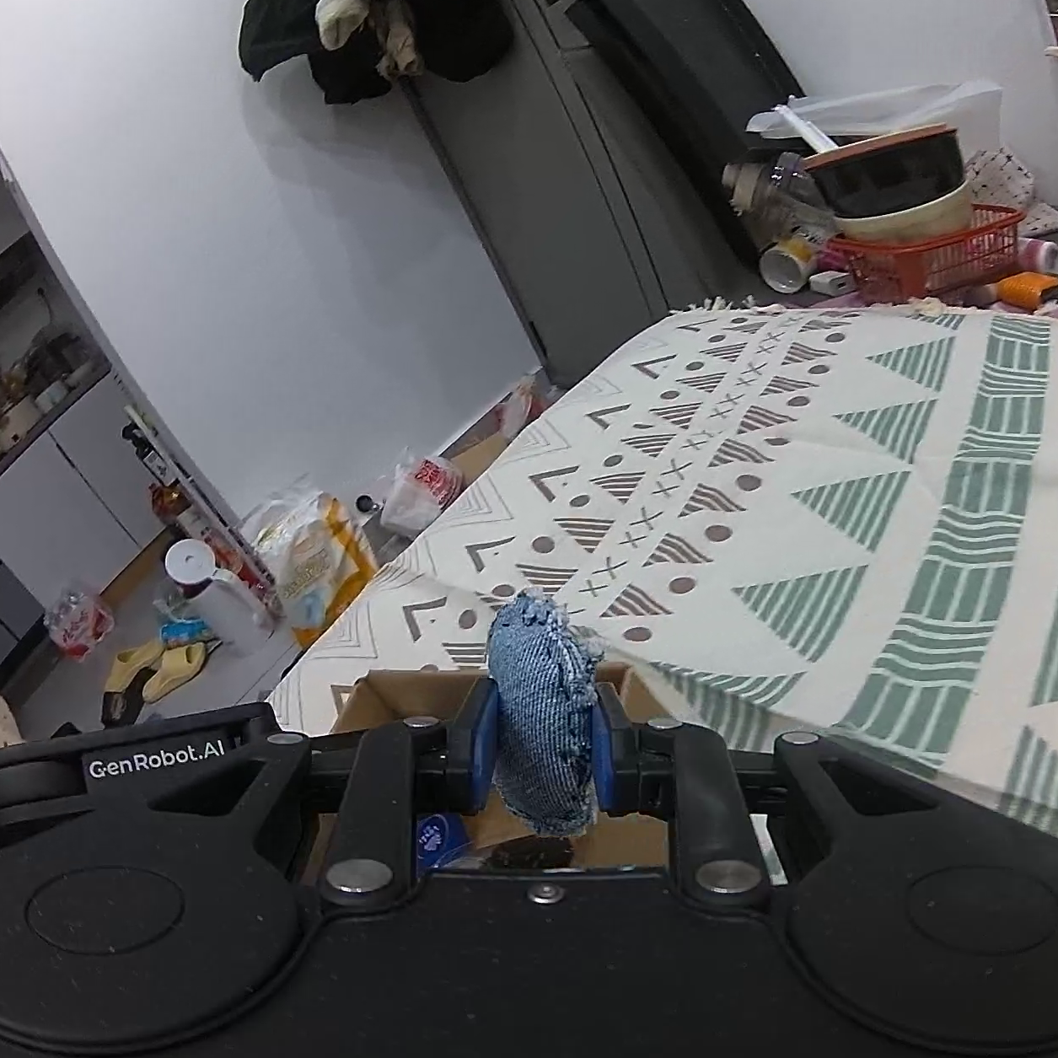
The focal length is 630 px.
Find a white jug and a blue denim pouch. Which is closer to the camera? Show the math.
White jug: at (212, 591), depth ≈ 128.4 cm
Blue denim pouch: at (543, 713), depth ≈ 12.5 cm
Comparison: 12.5 < 128.4
Answer: blue denim pouch
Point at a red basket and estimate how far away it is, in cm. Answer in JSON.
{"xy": [942, 254], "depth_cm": 43.5}
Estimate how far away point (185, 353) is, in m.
1.099
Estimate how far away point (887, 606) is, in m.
0.291
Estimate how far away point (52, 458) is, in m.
1.798
